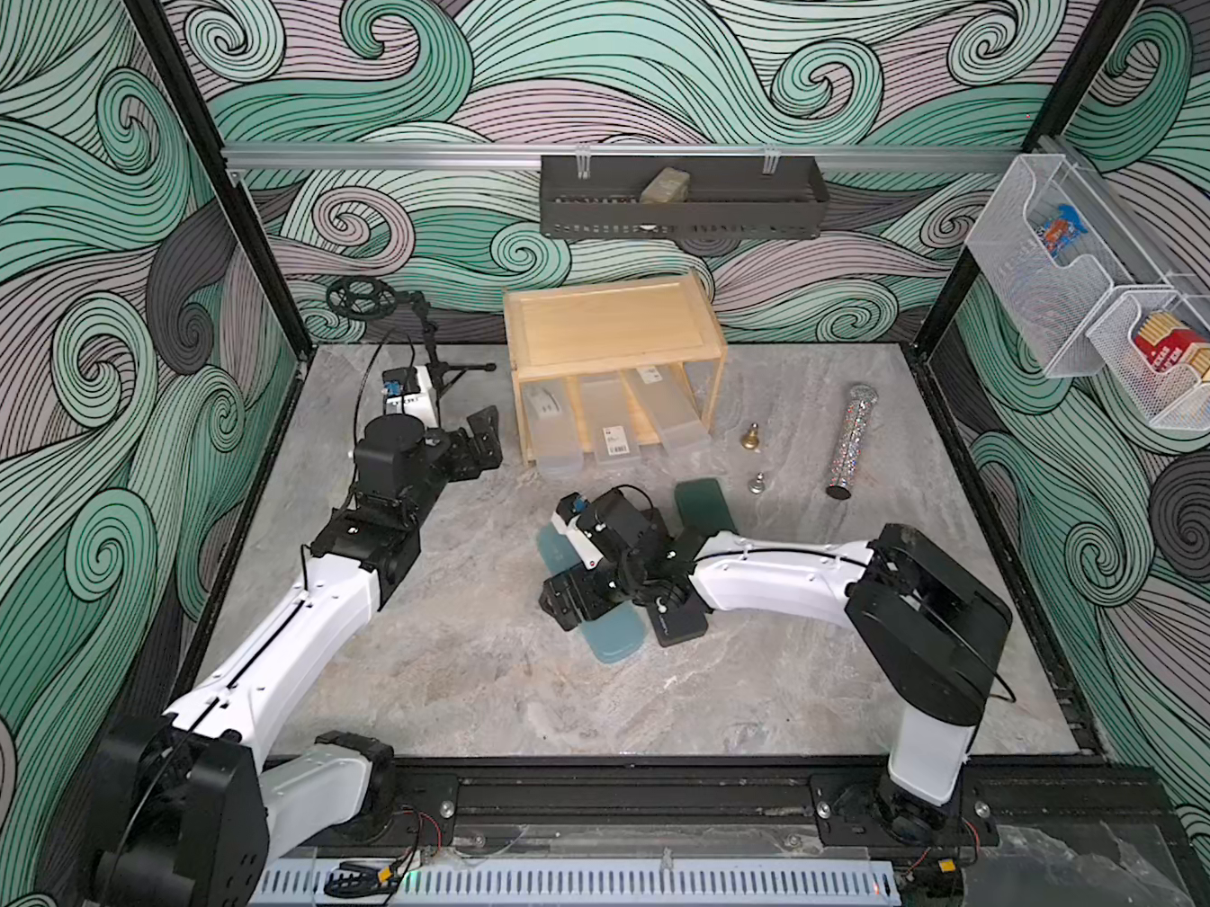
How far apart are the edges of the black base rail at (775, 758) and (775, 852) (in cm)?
9.5
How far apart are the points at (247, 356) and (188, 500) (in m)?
0.27
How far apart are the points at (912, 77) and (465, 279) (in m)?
0.76
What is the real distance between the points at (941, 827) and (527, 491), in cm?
64.9
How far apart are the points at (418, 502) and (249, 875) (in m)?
0.32
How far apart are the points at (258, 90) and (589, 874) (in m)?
1.07
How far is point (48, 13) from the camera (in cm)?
69.0
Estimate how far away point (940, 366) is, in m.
1.24
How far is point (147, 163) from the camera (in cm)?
84.4
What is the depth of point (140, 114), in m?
0.83
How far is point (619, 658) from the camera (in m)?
0.86
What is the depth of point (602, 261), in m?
1.13
